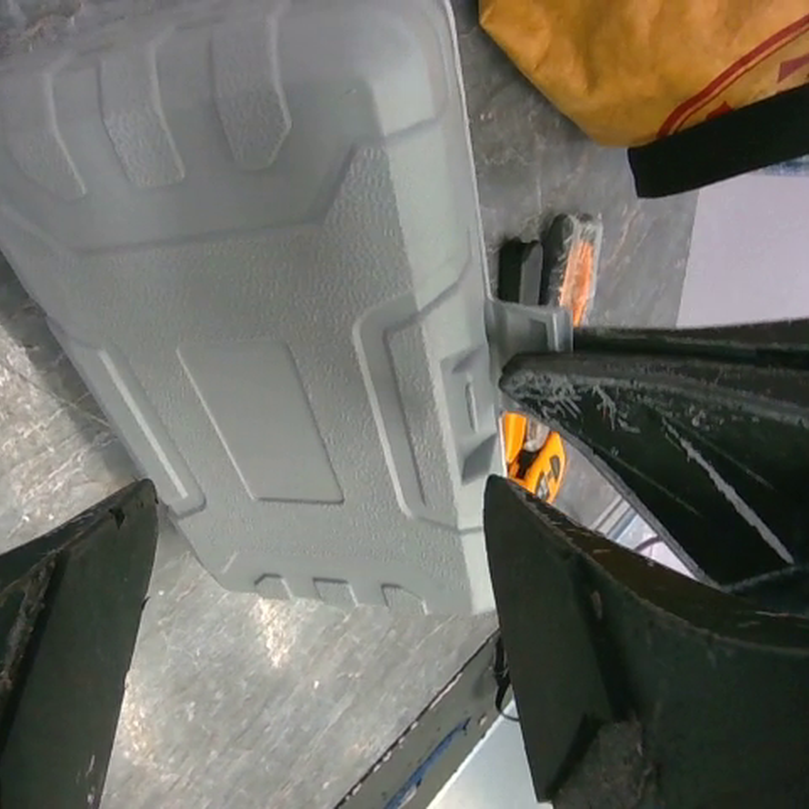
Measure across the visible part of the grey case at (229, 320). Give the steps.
Real span ~ 11.6 cm
Edges: (60, 339), (483, 292)
Apparent span = sqrt((483 - 60)**2 + (339 - 292)**2) = 426 px
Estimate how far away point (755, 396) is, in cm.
14.2
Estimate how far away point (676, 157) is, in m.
0.359
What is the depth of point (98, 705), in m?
0.108
